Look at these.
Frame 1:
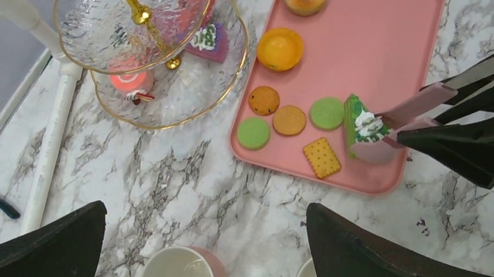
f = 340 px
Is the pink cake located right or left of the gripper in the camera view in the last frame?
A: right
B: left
B: left

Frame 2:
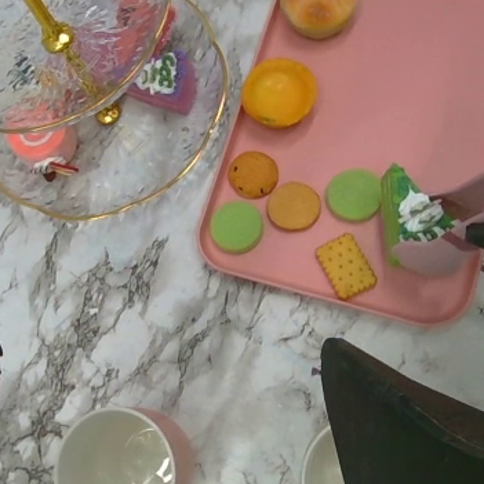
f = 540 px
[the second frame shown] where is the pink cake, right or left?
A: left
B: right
A: left

